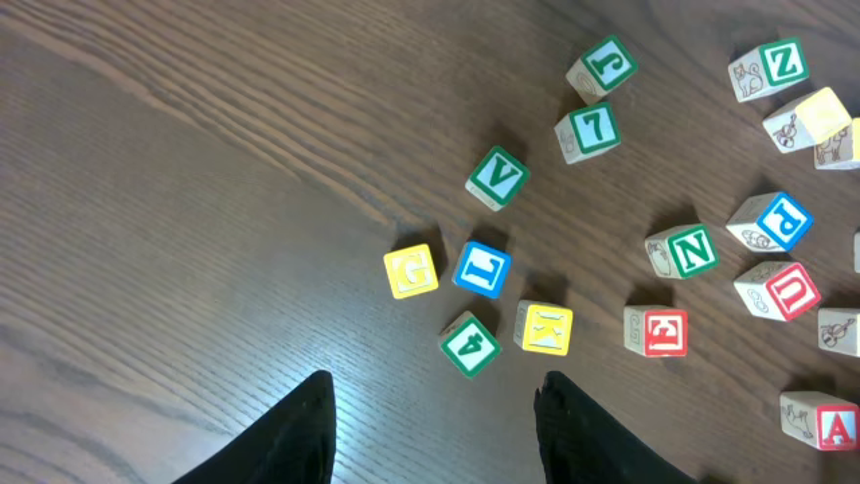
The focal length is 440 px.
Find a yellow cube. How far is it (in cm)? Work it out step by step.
Pixel: (410, 269)
Opposite edges: (405, 249), (417, 295)
Size in pixels = √((417 − 405)² + (295 − 249)²) = 48 px
Physical size ≈ 3.0 cm
Distance = focal length × physical size ÷ size in pixels = 440 × 3.0 ÷ 48 = 27.5 cm
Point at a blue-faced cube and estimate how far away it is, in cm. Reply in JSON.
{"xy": [771, 222], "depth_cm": 29.0}
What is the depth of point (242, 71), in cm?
31.5
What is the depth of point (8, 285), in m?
0.305
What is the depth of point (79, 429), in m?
0.304
